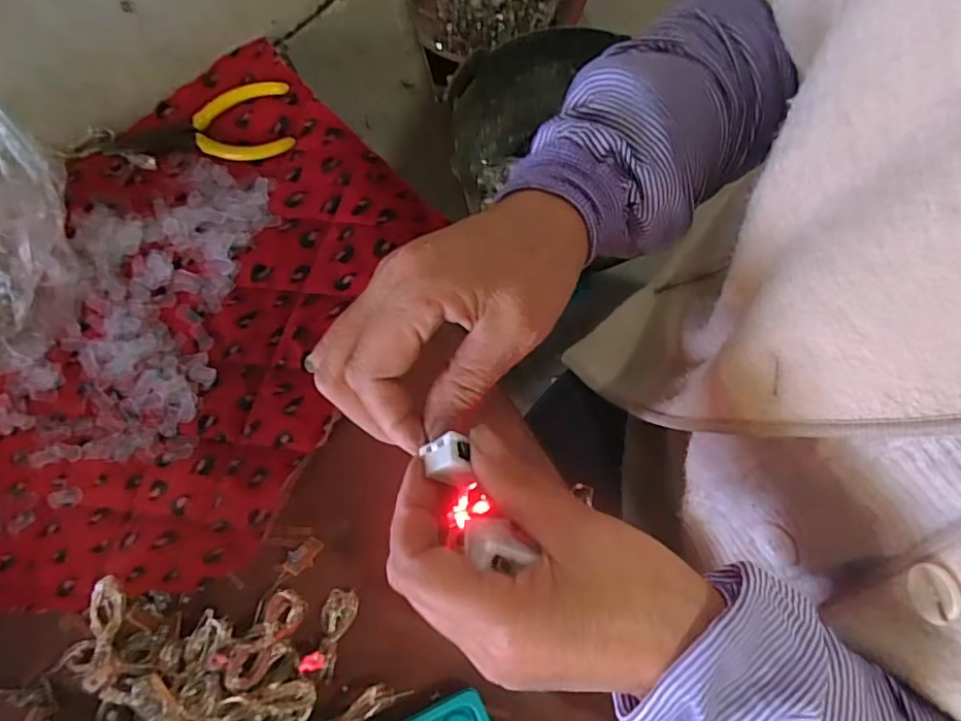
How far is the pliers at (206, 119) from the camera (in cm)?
37.3
